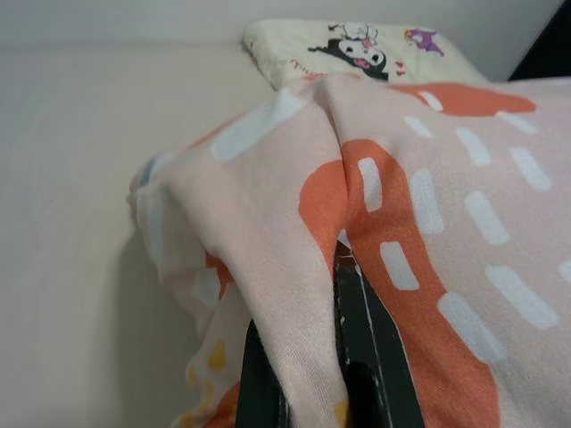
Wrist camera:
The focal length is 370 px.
Find the distance between pixel [450, 347] and pixel [116, 274]. In inches, please. Reply in plain English.
=> Close to 16.7 inches.
For this photo, is pixel [377, 203] or pixel [116, 274] closer to the camera? Reply in plain English.
=> Closer: pixel [377, 203]
camera to pixel [269, 217] distance pls
In inches, please. Reply in plain English.
=> 3.6 inches.
Camera-to-pixel [226, 206] range in inches? Reply in plain English.
=> I'd say 3.7 inches.
Guess how far pixel [411, 302] is from the lens. In inches, please. Reply in plain English.
=> Depth: 3.5 inches.
Would you say pixel [70, 187] or pixel [450, 347] is farther from the camera? Reply in plain English.
=> Pixel [70, 187] is further.
